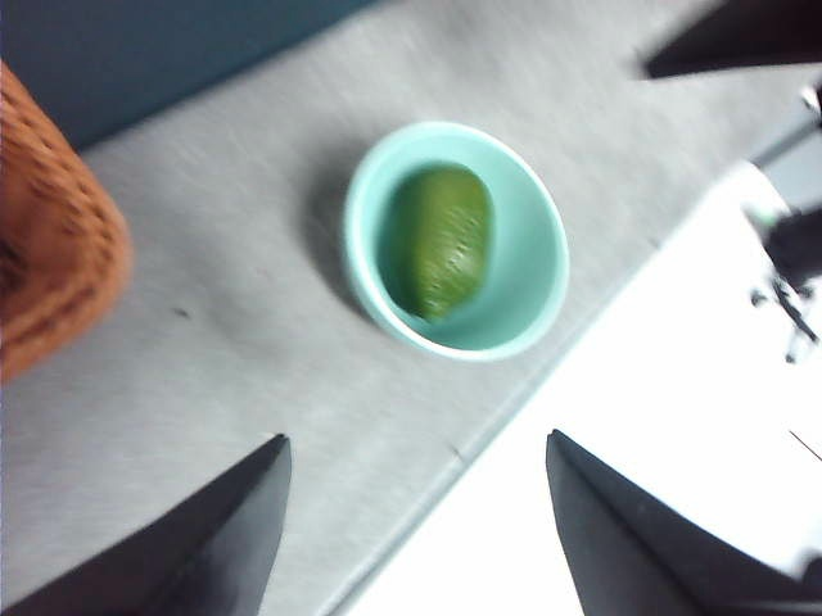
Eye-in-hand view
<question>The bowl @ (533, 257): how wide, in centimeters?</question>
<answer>12.4 centimeters</answer>
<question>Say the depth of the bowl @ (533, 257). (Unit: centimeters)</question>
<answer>32.3 centimeters</answer>
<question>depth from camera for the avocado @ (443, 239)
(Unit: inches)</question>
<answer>11.5 inches</answer>
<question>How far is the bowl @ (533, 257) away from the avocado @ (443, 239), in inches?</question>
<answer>2.4 inches</answer>
